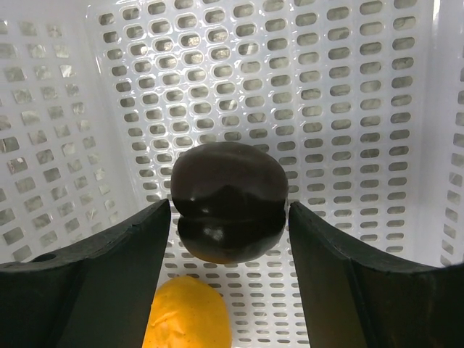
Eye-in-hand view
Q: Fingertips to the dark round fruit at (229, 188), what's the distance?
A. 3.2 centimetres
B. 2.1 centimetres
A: B
